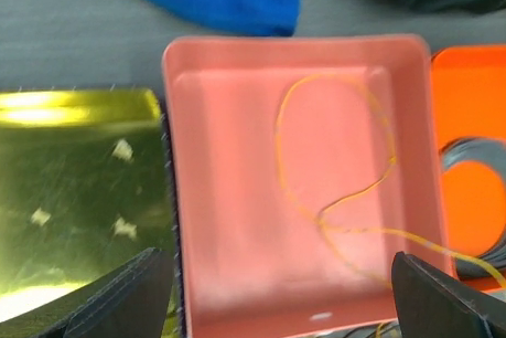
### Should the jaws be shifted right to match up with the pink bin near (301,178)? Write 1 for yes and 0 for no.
1

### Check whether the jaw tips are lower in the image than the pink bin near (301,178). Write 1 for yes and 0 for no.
1

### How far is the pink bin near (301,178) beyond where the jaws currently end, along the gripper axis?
15.7 centimetres

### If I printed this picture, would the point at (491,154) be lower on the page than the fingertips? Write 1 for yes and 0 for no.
0

